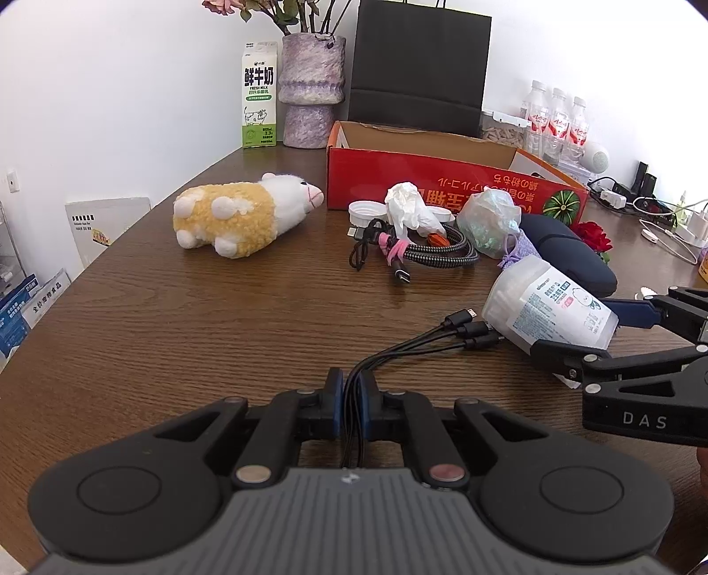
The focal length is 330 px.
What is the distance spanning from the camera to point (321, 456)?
13.8 cm

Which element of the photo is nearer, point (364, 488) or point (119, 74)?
point (364, 488)

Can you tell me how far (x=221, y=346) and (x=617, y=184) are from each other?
0.965 m

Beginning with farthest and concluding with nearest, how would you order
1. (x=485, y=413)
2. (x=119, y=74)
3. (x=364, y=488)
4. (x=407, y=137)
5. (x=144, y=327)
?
(x=119, y=74) > (x=407, y=137) > (x=144, y=327) > (x=485, y=413) > (x=364, y=488)

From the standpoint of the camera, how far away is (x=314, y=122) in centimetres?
58.4

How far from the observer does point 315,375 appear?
0.586 feet

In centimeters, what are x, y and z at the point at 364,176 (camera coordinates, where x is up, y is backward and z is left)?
(12.5, -33.0, -1.3)

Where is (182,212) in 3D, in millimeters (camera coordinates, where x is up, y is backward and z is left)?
(71, -250, 145)

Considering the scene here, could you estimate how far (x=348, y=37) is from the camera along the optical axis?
0.549 m

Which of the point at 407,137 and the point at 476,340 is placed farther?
the point at 407,137

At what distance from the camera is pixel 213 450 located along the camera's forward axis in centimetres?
6.5

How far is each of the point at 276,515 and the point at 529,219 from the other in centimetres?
36.4

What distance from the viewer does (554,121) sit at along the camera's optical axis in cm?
56.7

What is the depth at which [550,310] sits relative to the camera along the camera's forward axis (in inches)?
6.75

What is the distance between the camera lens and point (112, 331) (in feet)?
0.618

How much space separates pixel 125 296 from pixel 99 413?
111 millimetres

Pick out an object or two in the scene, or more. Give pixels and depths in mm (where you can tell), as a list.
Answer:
- pale plastic bag (489, 221): 276 mm
- red cardboard box (398, 177)
- wooden table (177, 319): 205 mm
- white lid (365, 211)
- crumpled tissue (409, 208): 287 mm
- black multi-plug cable (425, 343)

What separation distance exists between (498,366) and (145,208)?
99.5 cm
